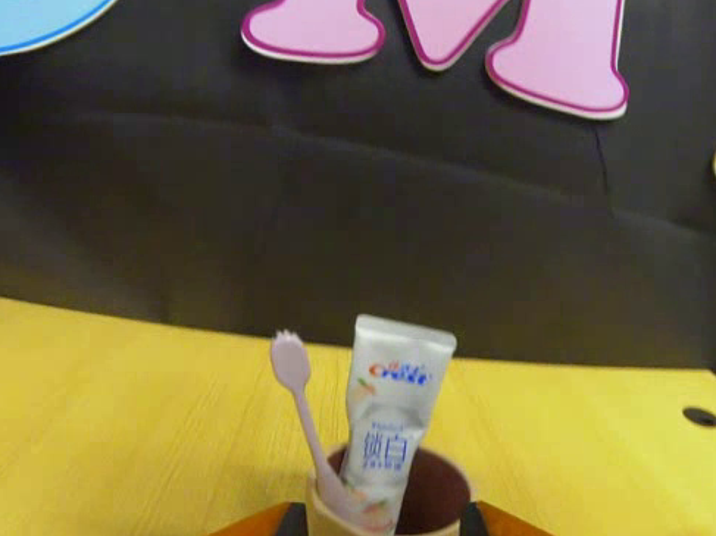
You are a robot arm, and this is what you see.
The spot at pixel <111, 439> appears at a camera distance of 0.296 m.
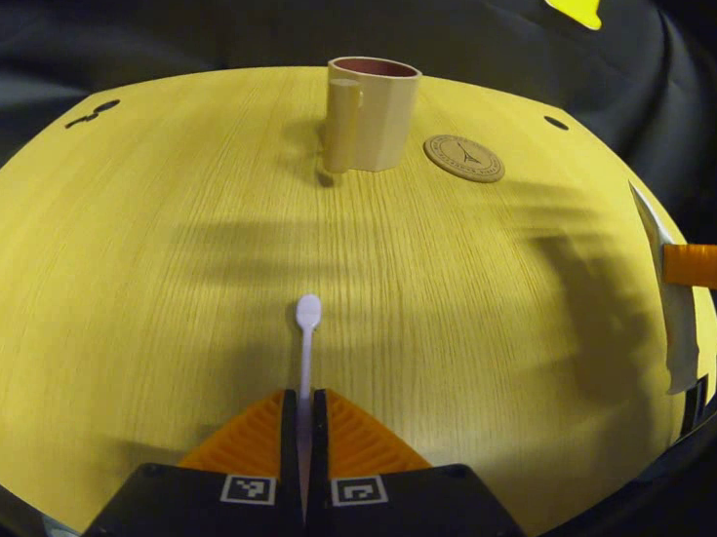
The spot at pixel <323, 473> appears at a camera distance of 0.076 m.
